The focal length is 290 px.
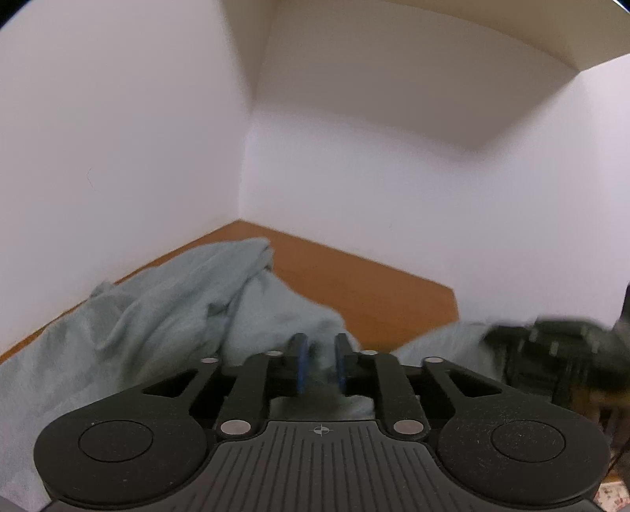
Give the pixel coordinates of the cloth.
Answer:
(165, 311)

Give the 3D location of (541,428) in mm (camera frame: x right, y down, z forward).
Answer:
(51, 37, 45)

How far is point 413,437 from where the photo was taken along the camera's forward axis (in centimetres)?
5.3

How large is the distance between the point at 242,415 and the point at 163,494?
3.0 cm

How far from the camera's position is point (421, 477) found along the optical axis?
4.1 centimetres

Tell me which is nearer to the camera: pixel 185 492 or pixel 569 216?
pixel 185 492

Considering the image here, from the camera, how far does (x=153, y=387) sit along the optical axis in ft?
0.229

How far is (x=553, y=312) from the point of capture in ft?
1.428

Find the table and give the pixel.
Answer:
(366, 287)

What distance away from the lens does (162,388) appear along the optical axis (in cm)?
7.2

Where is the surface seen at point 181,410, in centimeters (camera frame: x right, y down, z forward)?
(-3.4, 3.5, 6.0)

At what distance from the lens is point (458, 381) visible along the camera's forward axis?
7.9 cm

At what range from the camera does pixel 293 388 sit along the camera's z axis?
0.091 metres

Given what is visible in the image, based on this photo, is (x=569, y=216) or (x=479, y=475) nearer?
(x=479, y=475)

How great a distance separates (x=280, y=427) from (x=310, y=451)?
1.1 cm

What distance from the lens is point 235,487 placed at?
1.54 inches

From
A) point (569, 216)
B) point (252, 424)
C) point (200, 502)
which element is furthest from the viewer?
point (569, 216)
